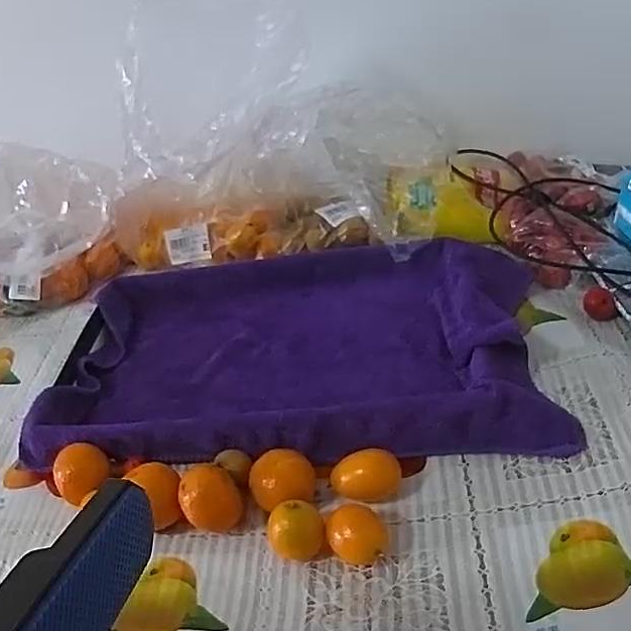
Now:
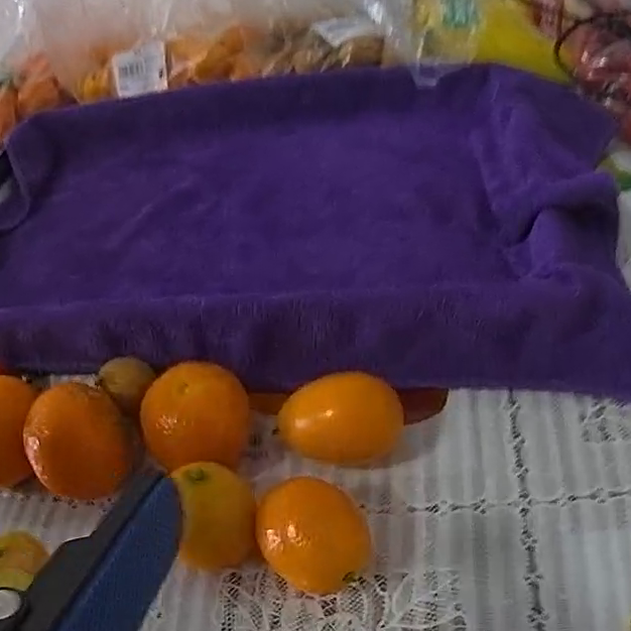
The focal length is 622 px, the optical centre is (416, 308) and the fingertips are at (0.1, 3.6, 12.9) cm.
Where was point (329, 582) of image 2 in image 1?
[366, 559]
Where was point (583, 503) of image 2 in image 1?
[506, 511]
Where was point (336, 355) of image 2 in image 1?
[360, 440]
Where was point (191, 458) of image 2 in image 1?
[286, 498]
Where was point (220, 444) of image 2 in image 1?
[300, 492]
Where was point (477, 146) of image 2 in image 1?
[438, 301]
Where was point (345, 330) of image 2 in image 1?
[365, 425]
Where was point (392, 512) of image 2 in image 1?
[399, 524]
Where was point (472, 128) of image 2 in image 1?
[434, 287]
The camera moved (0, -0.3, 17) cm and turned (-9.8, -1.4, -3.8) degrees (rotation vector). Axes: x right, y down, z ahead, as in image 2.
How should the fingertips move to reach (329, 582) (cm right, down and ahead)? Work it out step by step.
In image 1: (366, 559)
Lens distortion: noticeable, but triangulation still works here
Corrected for the turn = (366, 559) rotated by (9.8, 1.4, 3.8) degrees = (371, 439)
Disparity in y = 439 - 582 = -143 px
Pixels from centre = 439 - 308 = 131 px
Depth = (focal length · move down - pixels from centre · move ahead) / disparity = (622 · (-0.3) - 131 · 17) / (-143) = (-186.6 - 2227) / (-143) = -2413.6 / (-143) = 16.9 cm
Right of the camera ≈ -2.6 cm
Down from the camera ≈ 8.0 cm
From the fingertips = (right, down, depth) - fingertips = (-2.6, 8.0, 16.9) - (0.1, 3.6, 12.9) = (-2.7, 4.4, 4.0) cm
Between the fingers? no
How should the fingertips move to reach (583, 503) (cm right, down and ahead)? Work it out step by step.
In image 1: (506, 511)
Lens distortion: noticeable, but triangulation still works here
Corrected for the turn = (506, 511) rotated by (9.8, 1.4, 3.8) degrees = (508, 405)
Disparity in y = 405 - 503 = -98 px
Pixels from centre = 405 - 308 = 97 px
Depth = (focal length · move down - pixels from centre · move ahead) / disparity = (622 · (-0.3) - 97 · 17) / (-98) = (-186.6 - 1649) / (-98) = -1835.6 / (-98) = 18.7 cm
Right of the camera ≈ 5.3 cm
Down from the camera ≈ 6.3 cm
From the fingertips = (right, down, depth) - fingertips = (5.3, 6.3, 18.7) - (0.1, 3.6, 12.9) = (5.2, 2.7, 5.8) cm
Between the fingers? no
